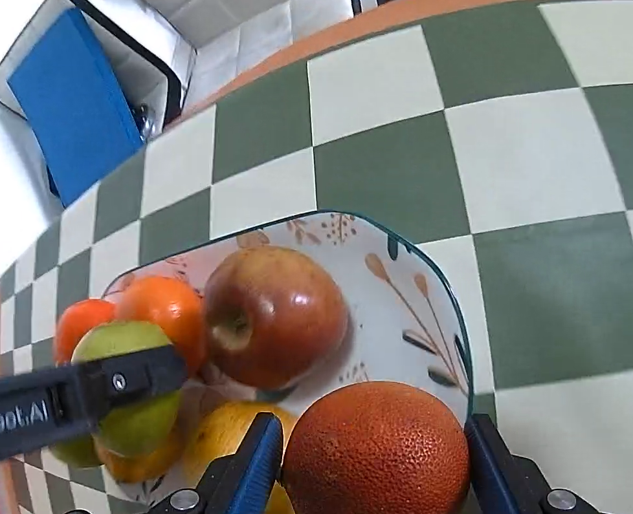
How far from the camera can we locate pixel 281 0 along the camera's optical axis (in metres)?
0.784

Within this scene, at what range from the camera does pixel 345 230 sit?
190 millimetres

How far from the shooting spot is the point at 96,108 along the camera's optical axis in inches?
30.68

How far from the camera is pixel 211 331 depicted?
164mm

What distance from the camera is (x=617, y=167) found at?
0.514ft

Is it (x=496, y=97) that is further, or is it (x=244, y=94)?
(x=244, y=94)

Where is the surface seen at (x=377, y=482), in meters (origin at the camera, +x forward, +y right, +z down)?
(0.079, 0.013, 0.050)

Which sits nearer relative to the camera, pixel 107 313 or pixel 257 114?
pixel 107 313

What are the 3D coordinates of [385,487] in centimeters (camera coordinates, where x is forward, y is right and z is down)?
(7.8, 1.5, 5.1)

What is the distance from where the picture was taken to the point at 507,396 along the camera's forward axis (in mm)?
160

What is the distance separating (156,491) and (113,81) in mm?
870

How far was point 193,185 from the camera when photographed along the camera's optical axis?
288 millimetres

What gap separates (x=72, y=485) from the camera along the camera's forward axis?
31.2cm

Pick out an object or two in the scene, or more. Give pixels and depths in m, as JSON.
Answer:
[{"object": "dark orange", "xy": [377, 469], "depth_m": 0.080}, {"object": "blue panel", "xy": [70, 99], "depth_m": 0.770}]

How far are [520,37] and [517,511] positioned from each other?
0.815ft

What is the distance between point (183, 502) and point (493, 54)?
256 millimetres

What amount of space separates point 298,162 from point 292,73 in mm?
79

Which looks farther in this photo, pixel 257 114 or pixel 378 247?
pixel 257 114
